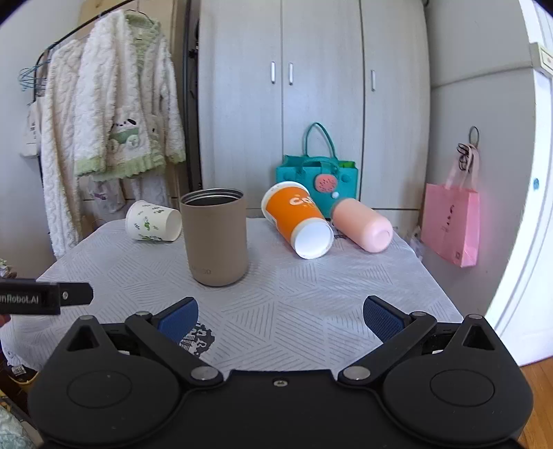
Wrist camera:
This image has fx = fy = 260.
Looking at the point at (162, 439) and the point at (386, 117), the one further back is the point at (386, 117).
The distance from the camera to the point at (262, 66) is 884 millimeters.
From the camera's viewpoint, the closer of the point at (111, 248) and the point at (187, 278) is the point at (187, 278).
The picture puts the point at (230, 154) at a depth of 1039 millimeters.
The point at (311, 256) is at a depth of 365 millimeters.
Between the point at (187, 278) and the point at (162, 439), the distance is 294 millimeters.
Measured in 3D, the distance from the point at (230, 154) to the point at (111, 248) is 764 millimeters.
